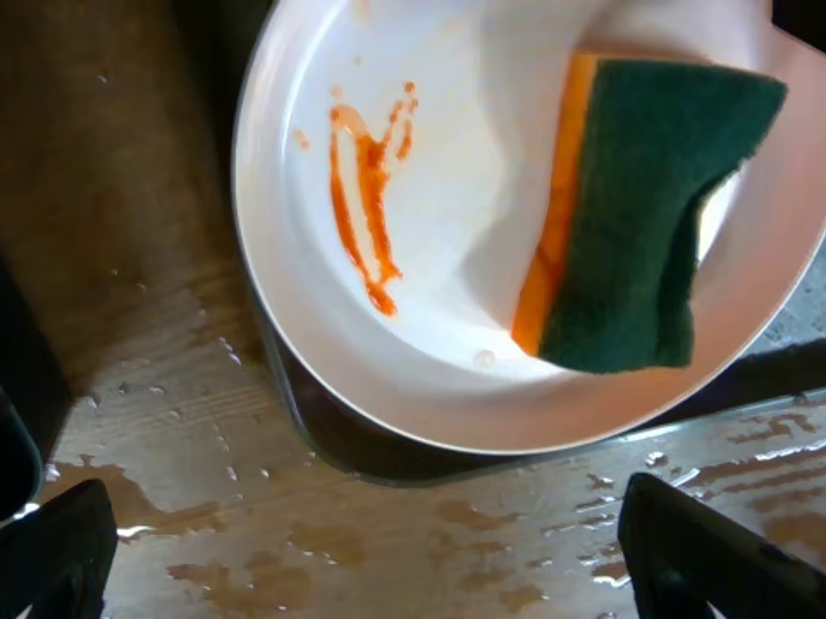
lateral/vertical alignment correction for the sponge at [646, 214]
A: 8.4 centimeters right and 2.4 centimeters up
B: 8.4 centimeters right and 2.4 centimeters down
C: 8.4 centimeters left and 2.4 centimeters up
D: 8.4 centimeters left and 2.4 centimeters down
A
How far forward, along the gripper's axis, is the sponge at [646, 214] from the tips of the jaws?
A: 26.5 centimeters
B: 5.6 centimeters
C: 9.5 centimeters
D: 15.8 centimeters
C
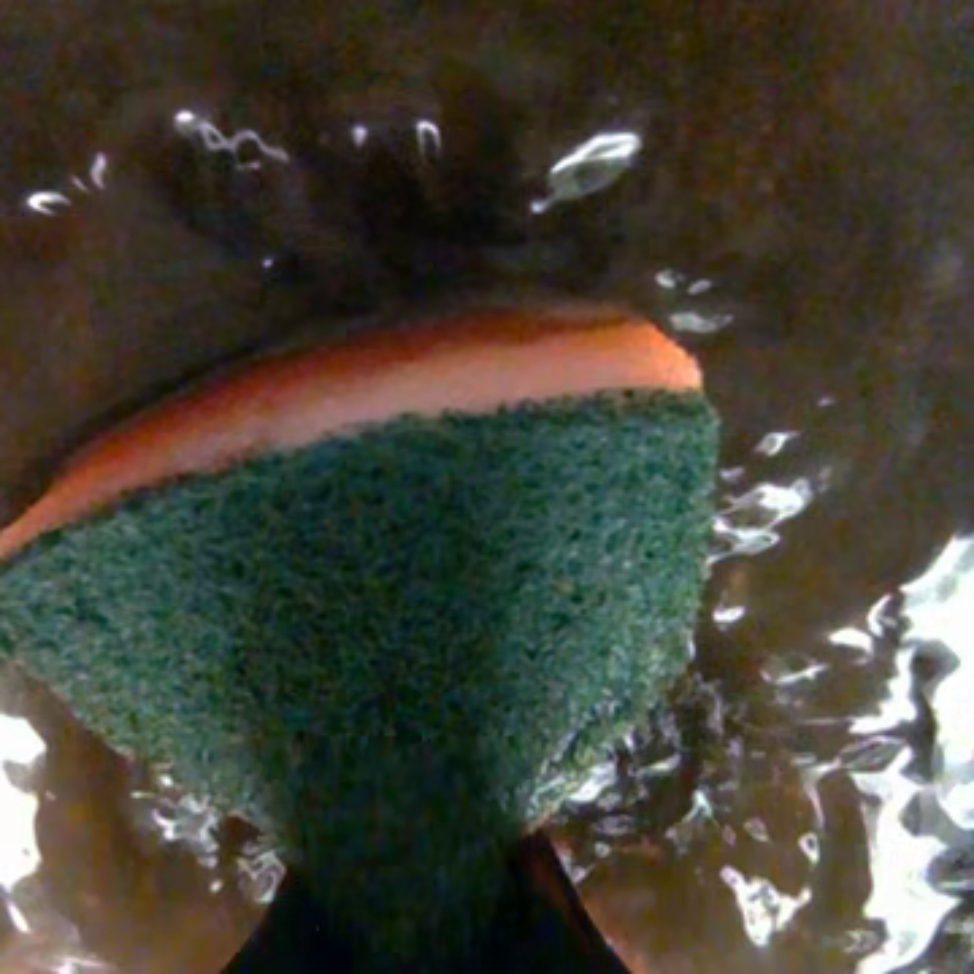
lateral/vertical alignment correction for the sponge at [382, 623]
A: 0.3 centimeters left and 2.9 centimeters up
B: 0.3 centimeters left and 2.9 centimeters down
A
